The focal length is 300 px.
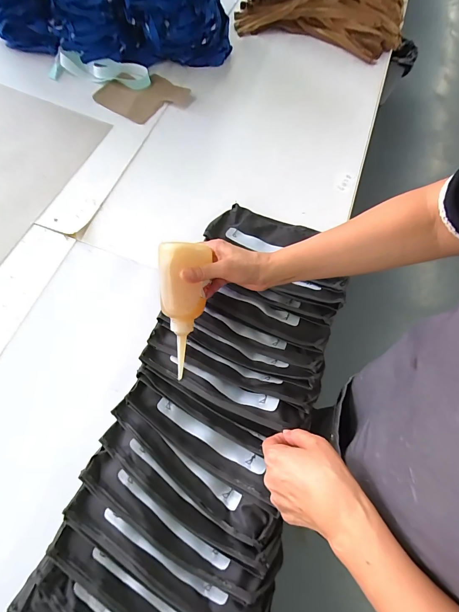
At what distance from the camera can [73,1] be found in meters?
0.62

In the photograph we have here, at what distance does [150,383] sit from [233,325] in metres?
0.14

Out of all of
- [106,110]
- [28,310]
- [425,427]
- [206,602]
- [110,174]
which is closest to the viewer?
[425,427]

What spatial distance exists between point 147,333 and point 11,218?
32.9cm

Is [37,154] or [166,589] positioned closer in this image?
[166,589]

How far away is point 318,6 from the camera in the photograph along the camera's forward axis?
2.622 ft

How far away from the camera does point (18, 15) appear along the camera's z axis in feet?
2.08

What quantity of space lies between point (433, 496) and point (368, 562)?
0.284 ft

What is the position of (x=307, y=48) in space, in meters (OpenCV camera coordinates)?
(0.213, -0.702, 0.839)

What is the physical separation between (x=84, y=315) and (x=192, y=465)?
30.6 centimetres

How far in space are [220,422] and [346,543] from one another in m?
0.20

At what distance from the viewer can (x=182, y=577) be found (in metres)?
0.33

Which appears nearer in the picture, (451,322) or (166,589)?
(451,322)

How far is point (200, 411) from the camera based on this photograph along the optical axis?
40.6cm

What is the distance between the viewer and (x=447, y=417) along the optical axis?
0.19m

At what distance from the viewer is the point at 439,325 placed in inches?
9.05

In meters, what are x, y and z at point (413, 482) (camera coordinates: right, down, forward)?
(0.132, 0.127, 0.216)

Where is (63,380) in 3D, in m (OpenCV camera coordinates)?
(-0.265, 0.119, 0.488)

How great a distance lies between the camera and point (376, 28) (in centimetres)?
79.7

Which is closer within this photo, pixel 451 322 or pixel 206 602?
pixel 451 322

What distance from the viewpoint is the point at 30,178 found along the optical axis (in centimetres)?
59.1

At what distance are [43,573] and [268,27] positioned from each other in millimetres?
1176

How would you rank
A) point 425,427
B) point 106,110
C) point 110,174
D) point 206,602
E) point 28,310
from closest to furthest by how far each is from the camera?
point 425,427 < point 206,602 < point 28,310 < point 110,174 < point 106,110
